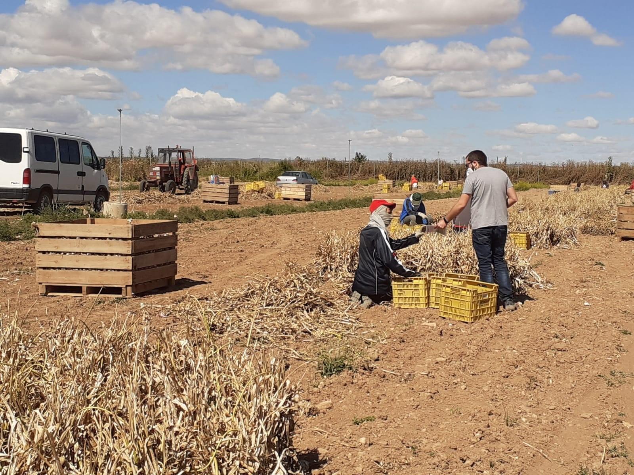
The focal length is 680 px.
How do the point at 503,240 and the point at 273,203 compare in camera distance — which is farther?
the point at 273,203

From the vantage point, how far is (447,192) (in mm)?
37062

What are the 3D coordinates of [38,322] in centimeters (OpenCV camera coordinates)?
(-257, 79, 625)

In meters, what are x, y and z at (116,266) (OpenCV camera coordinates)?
(-2.29, 0.33, 7.74)

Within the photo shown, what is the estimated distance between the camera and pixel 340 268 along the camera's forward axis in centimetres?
898

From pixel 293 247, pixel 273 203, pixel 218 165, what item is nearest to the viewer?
pixel 293 247

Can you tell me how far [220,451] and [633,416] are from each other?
3247 mm

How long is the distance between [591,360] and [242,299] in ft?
11.4

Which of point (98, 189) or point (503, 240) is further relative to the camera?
point (98, 189)

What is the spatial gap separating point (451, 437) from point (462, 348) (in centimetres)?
195

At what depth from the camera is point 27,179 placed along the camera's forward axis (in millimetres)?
14547

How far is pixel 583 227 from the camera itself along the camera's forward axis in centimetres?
1573

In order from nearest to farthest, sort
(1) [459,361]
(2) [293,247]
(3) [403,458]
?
1. (3) [403,458]
2. (1) [459,361]
3. (2) [293,247]

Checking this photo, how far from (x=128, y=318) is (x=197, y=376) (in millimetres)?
3901

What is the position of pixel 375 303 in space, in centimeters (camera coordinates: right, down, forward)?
(67, 75, 773)

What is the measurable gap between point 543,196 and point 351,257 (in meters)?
13.4

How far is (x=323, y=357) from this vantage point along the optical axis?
5.61 metres

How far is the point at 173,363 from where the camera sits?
10.7 ft

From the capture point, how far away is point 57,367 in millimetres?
3273

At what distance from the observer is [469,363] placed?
574 cm

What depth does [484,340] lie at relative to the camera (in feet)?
21.1

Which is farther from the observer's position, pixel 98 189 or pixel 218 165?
pixel 218 165

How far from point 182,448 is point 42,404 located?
66cm
